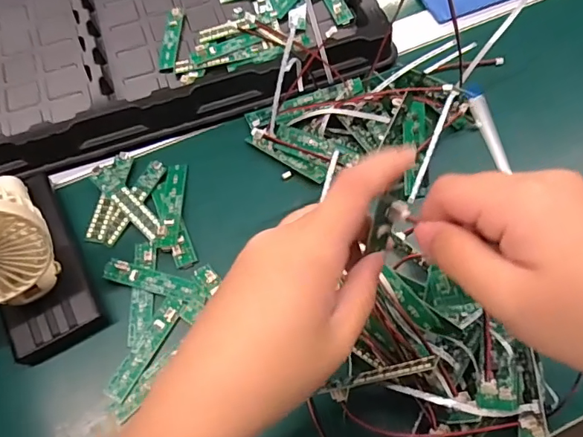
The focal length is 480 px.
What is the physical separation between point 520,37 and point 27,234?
0.470m

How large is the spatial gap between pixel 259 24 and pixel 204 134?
0.130 metres

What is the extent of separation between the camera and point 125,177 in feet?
1.394

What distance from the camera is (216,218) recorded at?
0.412m

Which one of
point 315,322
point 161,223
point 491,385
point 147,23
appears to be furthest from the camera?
point 147,23

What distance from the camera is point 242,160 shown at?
43.4cm

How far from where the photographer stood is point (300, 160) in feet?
1.406

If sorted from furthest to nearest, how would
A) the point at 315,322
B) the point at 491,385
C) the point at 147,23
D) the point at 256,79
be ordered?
the point at 147,23 > the point at 256,79 > the point at 491,385 > the point at 315,322

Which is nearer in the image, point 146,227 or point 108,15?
point 146,227

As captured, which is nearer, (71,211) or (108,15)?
(71,211)

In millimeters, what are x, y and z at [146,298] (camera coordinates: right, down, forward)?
(-115, 64, 382)

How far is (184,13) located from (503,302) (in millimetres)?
458

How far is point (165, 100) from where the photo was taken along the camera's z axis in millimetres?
427

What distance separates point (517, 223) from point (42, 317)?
0.334 m

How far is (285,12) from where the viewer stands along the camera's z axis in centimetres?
49.5

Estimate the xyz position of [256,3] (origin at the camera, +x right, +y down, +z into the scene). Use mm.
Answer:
(-36, -225, 503)

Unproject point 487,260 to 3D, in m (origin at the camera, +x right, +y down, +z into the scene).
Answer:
(0.074, 0.016, 0.182)

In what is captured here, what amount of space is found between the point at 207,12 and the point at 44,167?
9.23 inches

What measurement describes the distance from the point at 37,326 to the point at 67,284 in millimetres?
36

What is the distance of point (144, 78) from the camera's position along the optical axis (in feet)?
1.550

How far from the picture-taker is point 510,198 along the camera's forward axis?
17.8 cm

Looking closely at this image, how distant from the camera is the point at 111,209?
0.413 m

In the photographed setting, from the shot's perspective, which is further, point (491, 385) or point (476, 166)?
point (476, 166)
